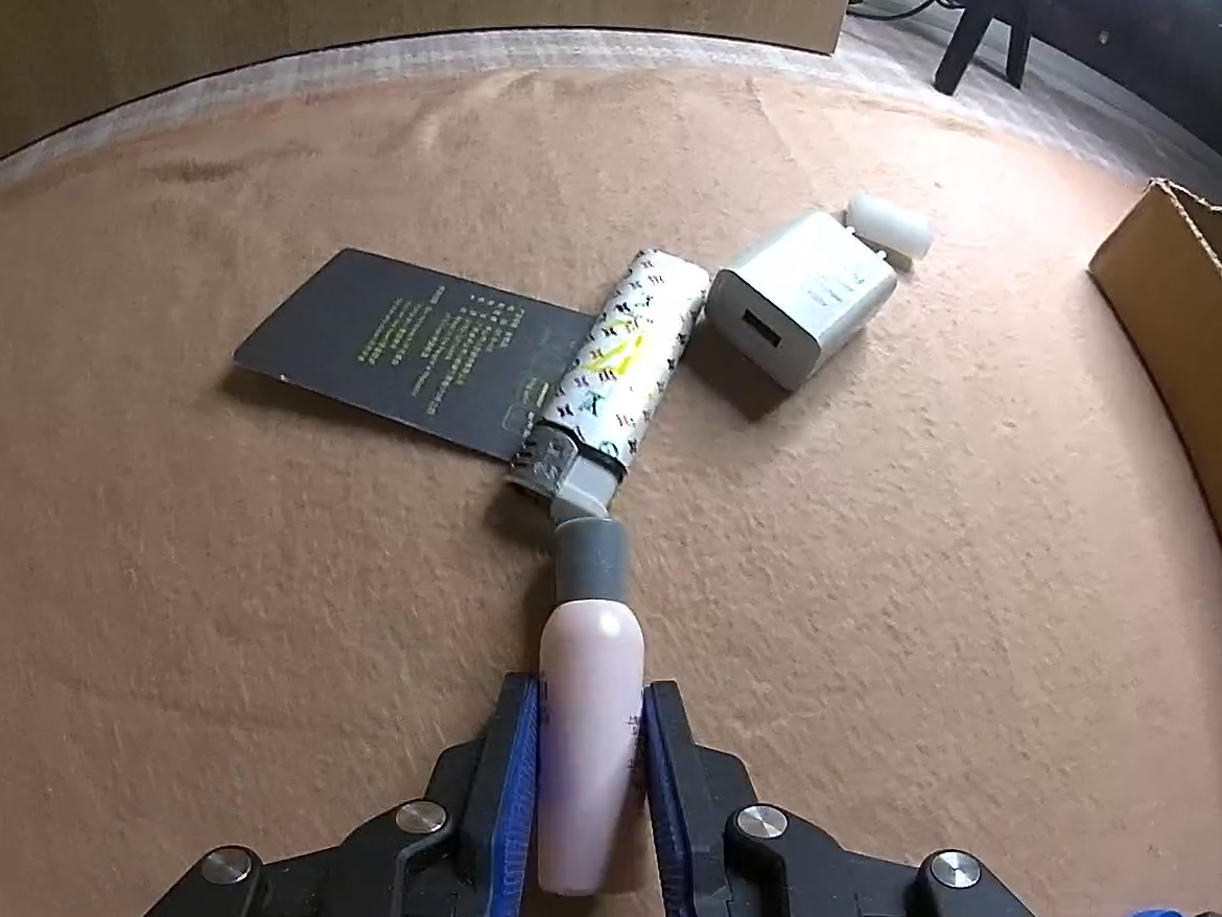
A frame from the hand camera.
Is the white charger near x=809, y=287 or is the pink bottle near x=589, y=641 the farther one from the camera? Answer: The white charger, by depth.
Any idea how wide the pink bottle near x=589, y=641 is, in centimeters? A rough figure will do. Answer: It measures about 2 cm.
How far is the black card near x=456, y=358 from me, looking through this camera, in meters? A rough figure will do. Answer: It's about 0.15 m away.
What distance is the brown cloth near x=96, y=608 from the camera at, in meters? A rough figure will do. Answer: The brown cloth near x=96, y=608 sits about 0.12 m away.
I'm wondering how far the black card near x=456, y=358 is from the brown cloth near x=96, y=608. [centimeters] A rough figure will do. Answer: My estimate is 11 cm.
